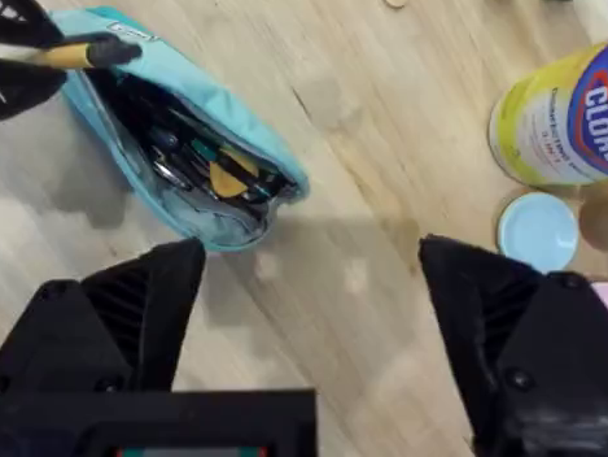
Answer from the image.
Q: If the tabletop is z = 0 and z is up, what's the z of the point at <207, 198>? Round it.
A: 3cm
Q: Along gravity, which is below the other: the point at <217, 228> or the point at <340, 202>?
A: the point at <340, 202>
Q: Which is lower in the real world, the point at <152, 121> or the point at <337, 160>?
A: the point at <337, 160>
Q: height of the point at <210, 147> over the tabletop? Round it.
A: 4cm
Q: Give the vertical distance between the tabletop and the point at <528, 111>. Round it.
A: 7cm
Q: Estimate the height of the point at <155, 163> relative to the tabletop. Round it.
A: 3cm
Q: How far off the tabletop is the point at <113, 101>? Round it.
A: 4cm
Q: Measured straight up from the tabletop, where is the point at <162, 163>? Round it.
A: 3cm
